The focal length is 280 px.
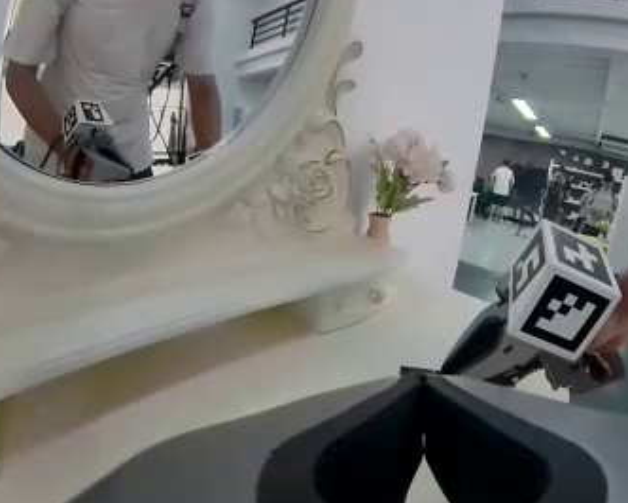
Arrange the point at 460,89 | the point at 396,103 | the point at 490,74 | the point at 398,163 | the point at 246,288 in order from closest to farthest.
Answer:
the point at 246,288 → the point at 398,163 → the point at 396,103 → the point at 460,89 → the point at 490,74

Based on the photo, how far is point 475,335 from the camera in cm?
26.2

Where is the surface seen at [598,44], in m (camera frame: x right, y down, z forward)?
(2.212, -1.832, 1.235)

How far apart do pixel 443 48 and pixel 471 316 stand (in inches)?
24.55

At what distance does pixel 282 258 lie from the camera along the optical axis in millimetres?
414

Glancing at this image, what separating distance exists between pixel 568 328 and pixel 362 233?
418mm

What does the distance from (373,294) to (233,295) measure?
19.9 centimetres

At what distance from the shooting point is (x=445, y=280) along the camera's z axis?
976 mm

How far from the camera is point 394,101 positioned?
491 mm

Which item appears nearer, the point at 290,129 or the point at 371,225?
the point at 290,129

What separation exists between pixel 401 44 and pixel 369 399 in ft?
1.921

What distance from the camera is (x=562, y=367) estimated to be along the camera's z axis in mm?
164

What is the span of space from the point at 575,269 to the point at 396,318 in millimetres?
312

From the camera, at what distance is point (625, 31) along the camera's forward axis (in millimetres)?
1014

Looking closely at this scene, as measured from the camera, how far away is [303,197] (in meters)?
0.421

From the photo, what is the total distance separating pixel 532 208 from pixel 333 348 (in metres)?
4.218

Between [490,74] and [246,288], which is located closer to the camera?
[246,288]

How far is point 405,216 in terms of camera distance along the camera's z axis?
2.074 feet

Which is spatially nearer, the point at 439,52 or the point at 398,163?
the point at 398,163

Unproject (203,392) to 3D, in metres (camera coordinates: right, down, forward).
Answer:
(-0.121, 0.143, 0.296)

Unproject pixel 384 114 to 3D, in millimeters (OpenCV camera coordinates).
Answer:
(118, -256, 486)

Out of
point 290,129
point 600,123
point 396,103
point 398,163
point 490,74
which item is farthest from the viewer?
point 600,123

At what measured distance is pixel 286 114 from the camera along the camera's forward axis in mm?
362
